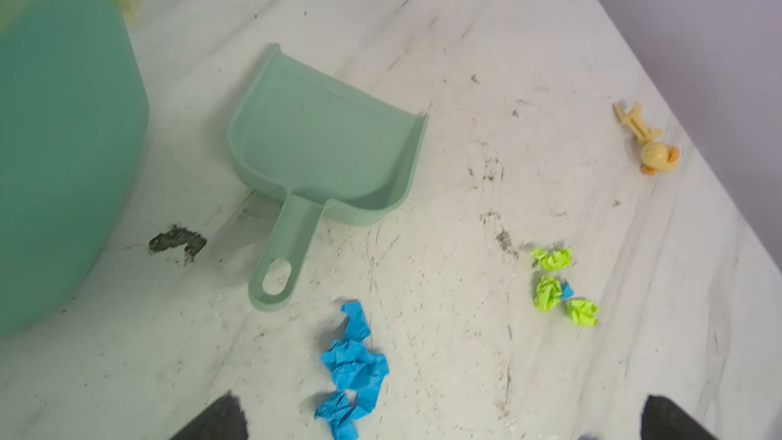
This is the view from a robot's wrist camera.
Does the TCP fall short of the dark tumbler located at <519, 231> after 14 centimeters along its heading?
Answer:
Dark tumbler not found.
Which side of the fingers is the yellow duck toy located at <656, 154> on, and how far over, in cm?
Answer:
Right by 24.3 centimeters.
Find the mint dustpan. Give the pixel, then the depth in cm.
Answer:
<320, 139>, 33.7 centimeters
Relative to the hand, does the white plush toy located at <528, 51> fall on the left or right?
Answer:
White plush toy not visible.
